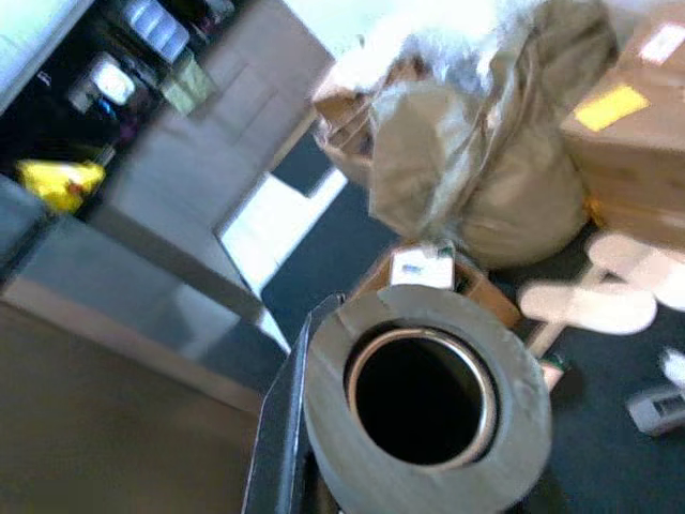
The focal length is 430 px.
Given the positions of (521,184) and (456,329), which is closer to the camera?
(456,329)

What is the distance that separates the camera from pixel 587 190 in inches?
36.01

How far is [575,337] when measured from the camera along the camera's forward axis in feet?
2.951

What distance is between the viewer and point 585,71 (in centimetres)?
87.2

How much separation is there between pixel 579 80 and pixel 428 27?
44.1 cm

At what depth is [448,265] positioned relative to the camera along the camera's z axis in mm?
995

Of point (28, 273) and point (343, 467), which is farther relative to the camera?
point (28, 273)

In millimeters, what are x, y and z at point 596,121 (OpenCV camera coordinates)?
(452, -230, 775)

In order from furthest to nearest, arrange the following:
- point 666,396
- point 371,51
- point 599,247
1. point 371,51
2. point 599,247
3. point 666,396

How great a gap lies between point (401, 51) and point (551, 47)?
1.505 feet

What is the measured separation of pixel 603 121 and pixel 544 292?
399 millimetres

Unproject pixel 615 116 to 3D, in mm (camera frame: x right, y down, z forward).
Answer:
(478, -235, 761)

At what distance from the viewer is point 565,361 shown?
88.6cm

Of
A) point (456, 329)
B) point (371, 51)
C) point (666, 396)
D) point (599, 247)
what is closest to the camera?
point (456, 329)

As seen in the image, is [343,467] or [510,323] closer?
[343,467]

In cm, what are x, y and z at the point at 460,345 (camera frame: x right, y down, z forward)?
(1.7, 1.4, 6.5)

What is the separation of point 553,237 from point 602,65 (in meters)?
0.362

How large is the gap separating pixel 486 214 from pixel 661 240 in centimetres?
33.6

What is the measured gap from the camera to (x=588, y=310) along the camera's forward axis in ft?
2.982

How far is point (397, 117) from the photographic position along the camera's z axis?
3.127ft

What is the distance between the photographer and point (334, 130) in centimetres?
140.0

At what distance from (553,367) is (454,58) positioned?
0.728m

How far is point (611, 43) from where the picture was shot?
90.9cm
